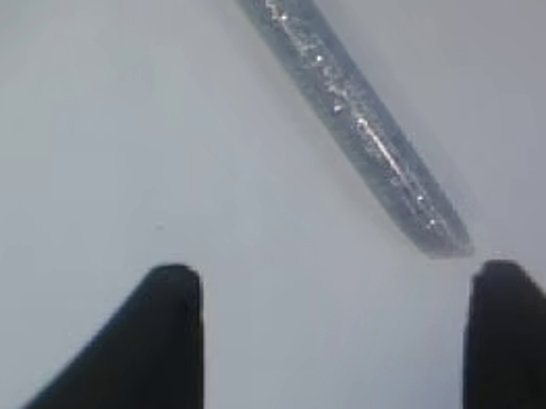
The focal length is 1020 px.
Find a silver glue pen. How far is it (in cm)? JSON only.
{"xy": [302, 38], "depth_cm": 23.6}
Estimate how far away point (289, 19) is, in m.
0.23
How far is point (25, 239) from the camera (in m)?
0.24
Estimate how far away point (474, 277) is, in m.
0.27
